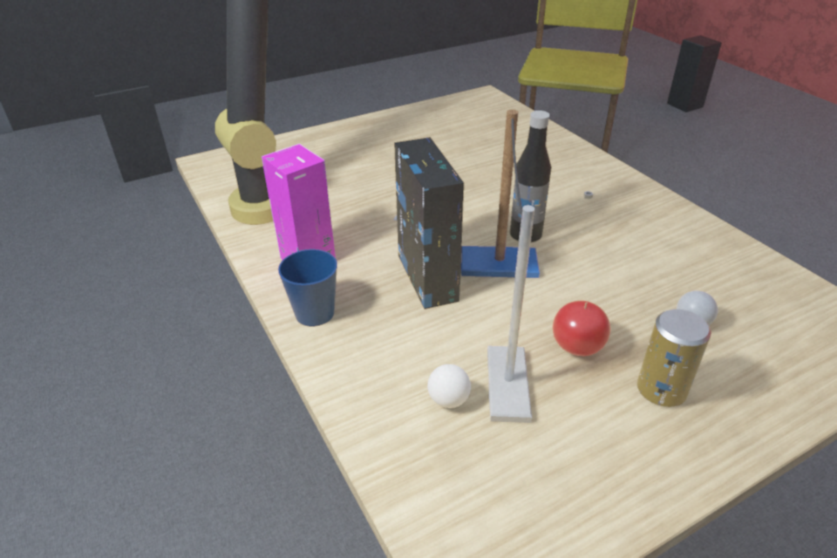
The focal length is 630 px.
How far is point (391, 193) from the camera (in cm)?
127.0
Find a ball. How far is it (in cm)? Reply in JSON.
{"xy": [699, 305], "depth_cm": 91.6}
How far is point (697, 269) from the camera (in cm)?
106.5
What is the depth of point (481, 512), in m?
0.717
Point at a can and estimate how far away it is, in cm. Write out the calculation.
Pixel: (673, 357)
Edges: (657, 405), (688, 311)
Size in the image = sqrt((688 - 657)**2 + (405 - 311)**2) = 99 px
True size ~ 13.2 cm
Depth = focal length * true size / size in the image = 630 * 13.2 / 99 = 84.0 cm
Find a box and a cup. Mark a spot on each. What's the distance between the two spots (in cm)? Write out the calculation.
Box: pixel (429, 221), depth ~ 88.9 cm
Cup: pixel (314, 296), depth ~ 91.4 cm
Difference in the image plane ~ 19.8 cm
Depth difference = 91.4 - 88.9 = 2.5 cm
Total distance = sqrt(difference in the image plane**2 + depth difference**2) = sqrt(19.8**2 + 2.5**2) = 20.0 cm
